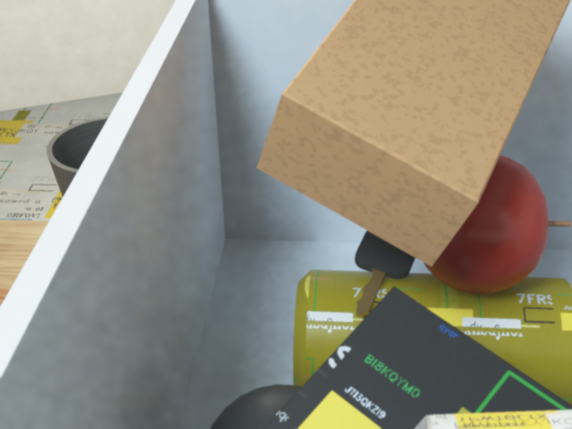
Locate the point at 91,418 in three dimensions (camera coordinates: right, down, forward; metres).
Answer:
(-0.061, 0.064, 0.258)

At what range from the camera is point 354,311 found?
1.210 feet

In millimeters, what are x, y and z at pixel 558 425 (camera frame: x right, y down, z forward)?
(65, 51, 197)

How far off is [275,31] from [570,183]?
0.635 ft

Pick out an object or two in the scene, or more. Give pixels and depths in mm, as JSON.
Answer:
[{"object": "key", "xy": [380, 267], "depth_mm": 382}]

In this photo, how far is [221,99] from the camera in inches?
18.54

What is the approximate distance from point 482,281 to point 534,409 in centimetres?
9.2

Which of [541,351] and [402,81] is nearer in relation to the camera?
[402,81]

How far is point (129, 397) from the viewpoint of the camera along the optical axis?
0.995 feet

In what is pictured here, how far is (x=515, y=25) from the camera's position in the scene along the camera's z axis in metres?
0.337

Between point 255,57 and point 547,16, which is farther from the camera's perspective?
point 255,57

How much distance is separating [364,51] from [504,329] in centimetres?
14.1

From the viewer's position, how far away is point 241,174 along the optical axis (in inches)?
19.59

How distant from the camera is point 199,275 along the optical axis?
17.28 inches

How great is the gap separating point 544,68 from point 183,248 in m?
0.217

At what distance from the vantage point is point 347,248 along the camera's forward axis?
51.4 cm

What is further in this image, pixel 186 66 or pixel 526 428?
pixel 186 66

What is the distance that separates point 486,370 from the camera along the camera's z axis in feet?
0.889
